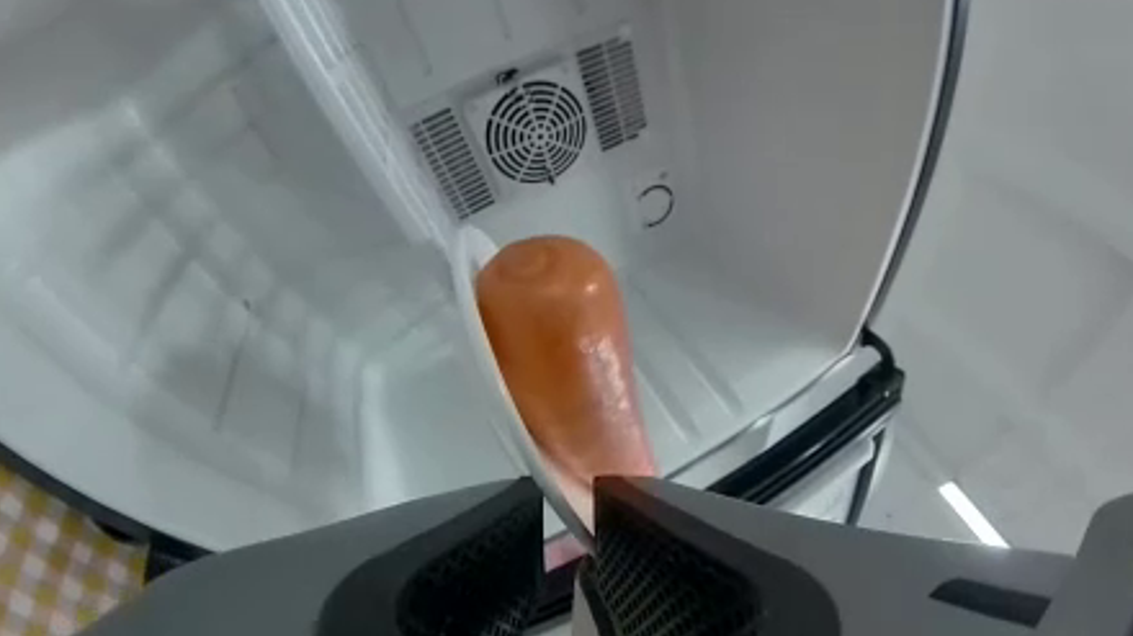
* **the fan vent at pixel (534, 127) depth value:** 0.283 m
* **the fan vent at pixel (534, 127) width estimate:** 0.084 m
